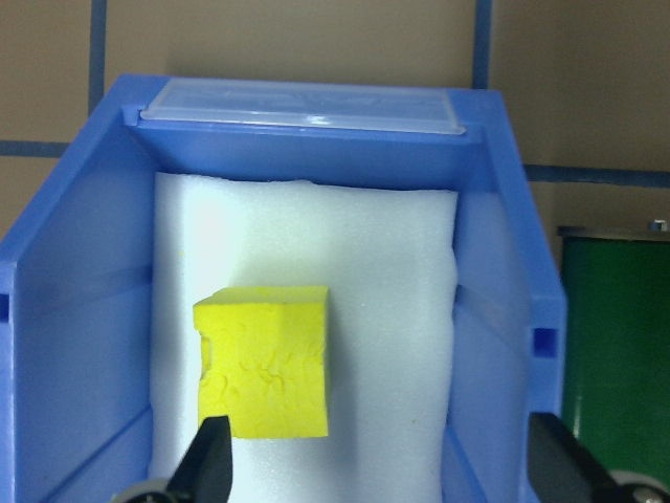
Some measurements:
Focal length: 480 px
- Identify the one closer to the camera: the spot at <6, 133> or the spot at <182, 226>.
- That's the spot at <182, 226>.
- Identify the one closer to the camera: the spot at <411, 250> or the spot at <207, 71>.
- That's the spot at <411, 250>.
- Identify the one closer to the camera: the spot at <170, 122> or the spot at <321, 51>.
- That's the spot at <170, 122>.
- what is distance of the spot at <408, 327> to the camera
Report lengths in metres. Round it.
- I'd say 0.26 metres.
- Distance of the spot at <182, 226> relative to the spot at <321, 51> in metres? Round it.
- approx 0.13 metres
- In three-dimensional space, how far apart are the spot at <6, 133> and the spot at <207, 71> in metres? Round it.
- It's about 0.13 metres.
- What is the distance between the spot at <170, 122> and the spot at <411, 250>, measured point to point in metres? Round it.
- Around 0.14 metres, point to point.
